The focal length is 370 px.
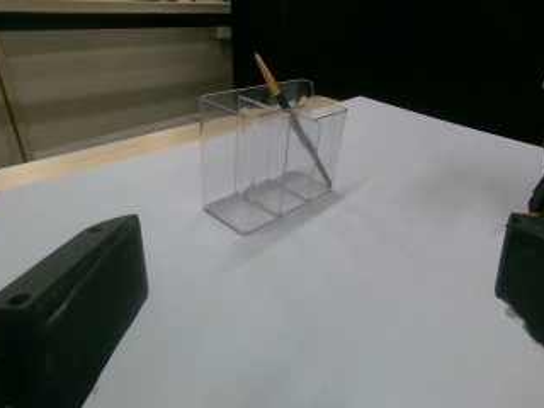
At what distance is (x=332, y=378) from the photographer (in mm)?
198

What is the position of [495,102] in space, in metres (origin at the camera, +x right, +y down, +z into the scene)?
(0.675, -0.306, 1.083)

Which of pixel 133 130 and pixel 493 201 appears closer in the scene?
pixel 493 201

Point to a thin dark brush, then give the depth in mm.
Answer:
[301,135], 298 mm

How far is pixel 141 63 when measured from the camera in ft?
5.225

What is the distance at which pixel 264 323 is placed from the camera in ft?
0.747

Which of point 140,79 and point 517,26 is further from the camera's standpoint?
point 140,79

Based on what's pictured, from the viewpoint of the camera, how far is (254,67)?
4.748 feet

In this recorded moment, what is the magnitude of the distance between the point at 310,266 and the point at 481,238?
16.7 centimetres

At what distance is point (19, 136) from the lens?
1.337m

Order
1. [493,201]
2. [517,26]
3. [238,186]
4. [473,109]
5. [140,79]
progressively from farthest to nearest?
[140,79] → [473,109] → [517,26] → [493,201] → [238,186]

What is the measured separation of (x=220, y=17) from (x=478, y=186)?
1195mm

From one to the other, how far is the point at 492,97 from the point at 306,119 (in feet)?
3.436

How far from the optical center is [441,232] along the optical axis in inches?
12.93

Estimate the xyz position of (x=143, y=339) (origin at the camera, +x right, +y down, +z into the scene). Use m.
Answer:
(-0.073, 0.077, 0.213)

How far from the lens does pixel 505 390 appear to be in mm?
198

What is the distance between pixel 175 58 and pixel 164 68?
0.077m

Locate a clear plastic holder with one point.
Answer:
(242, 167)

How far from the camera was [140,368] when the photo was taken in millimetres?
197
